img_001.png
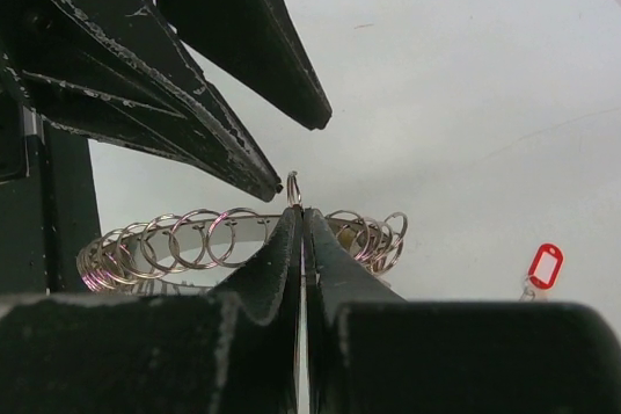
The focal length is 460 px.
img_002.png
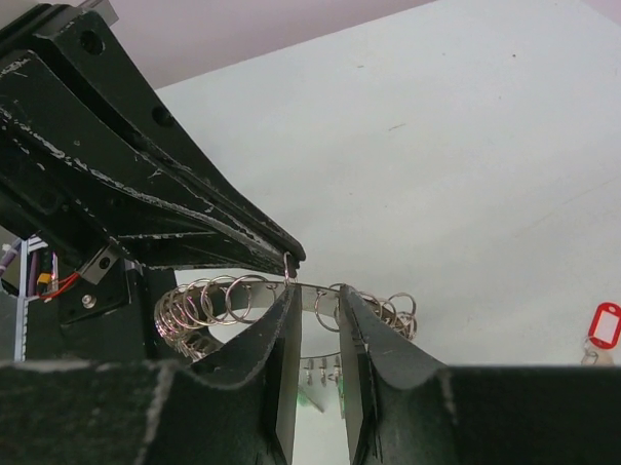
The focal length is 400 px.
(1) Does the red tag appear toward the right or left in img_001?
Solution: right
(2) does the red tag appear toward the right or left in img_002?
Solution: right
